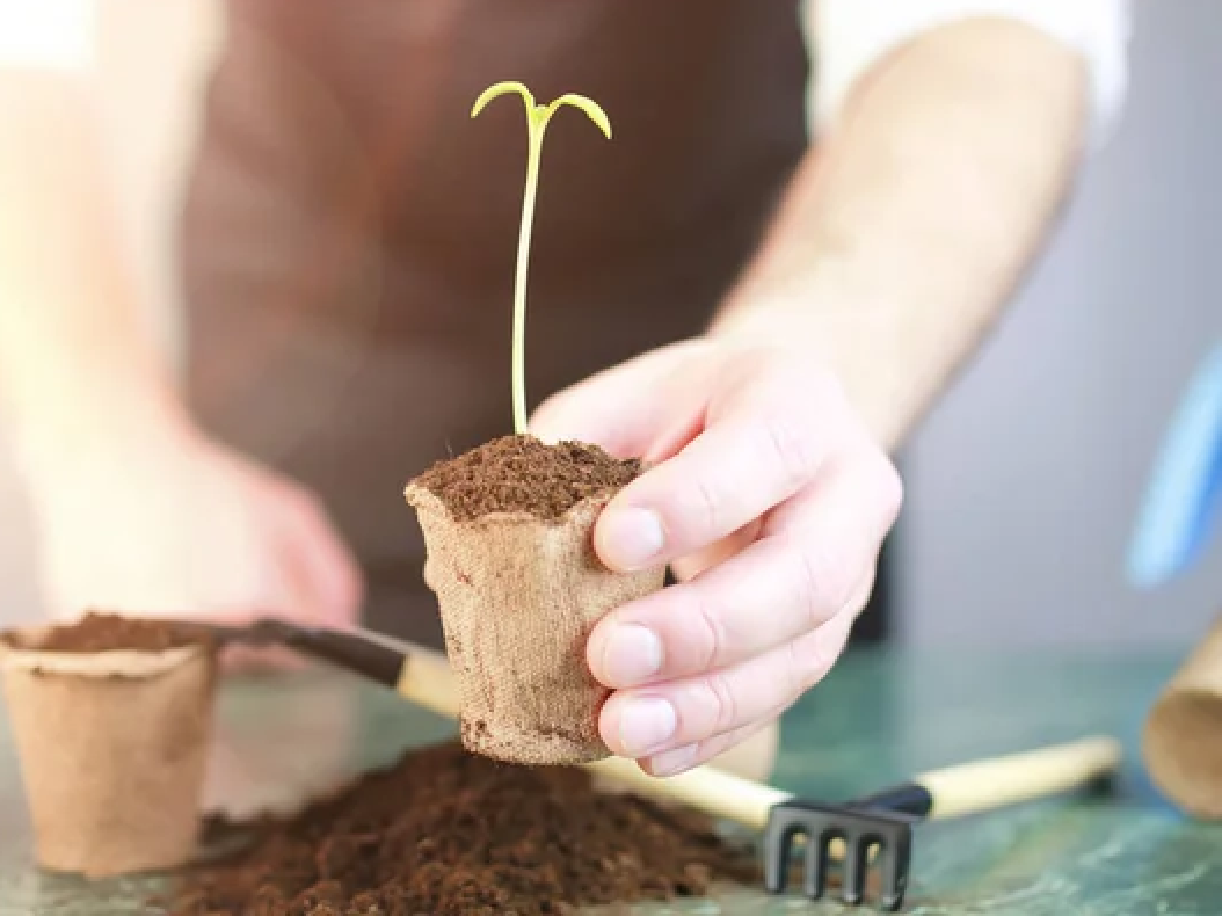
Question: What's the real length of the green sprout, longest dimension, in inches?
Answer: 3.1 inches

